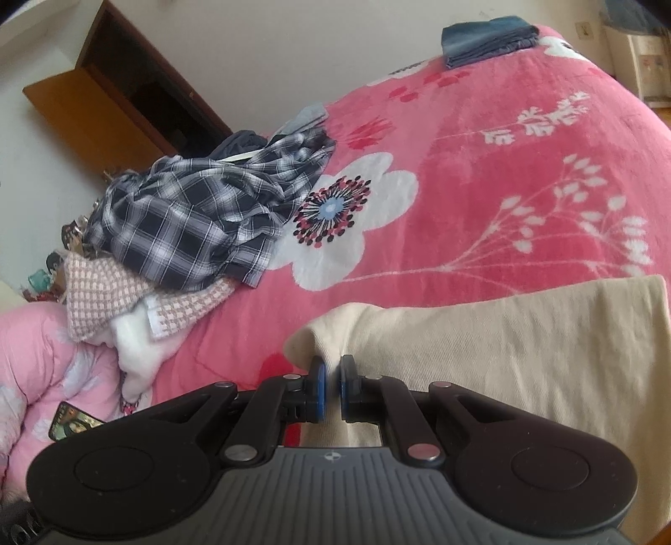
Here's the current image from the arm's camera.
| pixel [488, 205] z-depth | 9.8 inches |
| farther one between pixel [146, 63] and pixel [113, 328] | pixel [146, 63] |
| estimated 3D distance, pixel [146, 63] to pixel [305, 227] | 95.8 inches |
| pixel [545, 101] to pixel [488, 205] straight line | 8.1 inches |
